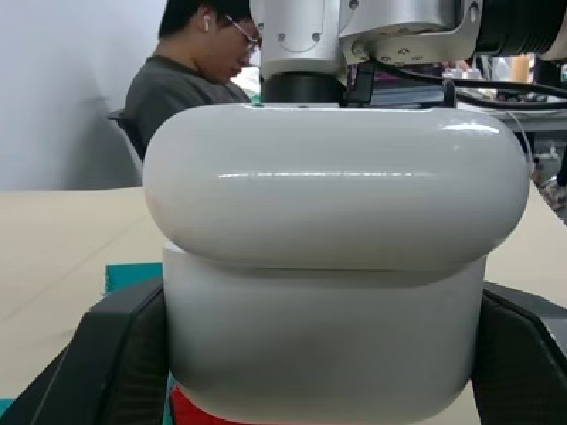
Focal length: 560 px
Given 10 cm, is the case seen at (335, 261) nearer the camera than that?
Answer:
yep
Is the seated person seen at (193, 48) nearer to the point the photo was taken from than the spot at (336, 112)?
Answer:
nope
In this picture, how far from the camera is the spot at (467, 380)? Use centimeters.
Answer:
around 8.9 cm
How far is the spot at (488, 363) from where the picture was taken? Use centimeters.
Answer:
around 8.6 cm
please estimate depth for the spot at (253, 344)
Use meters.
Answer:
around 0.083 m
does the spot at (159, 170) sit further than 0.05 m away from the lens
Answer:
yep
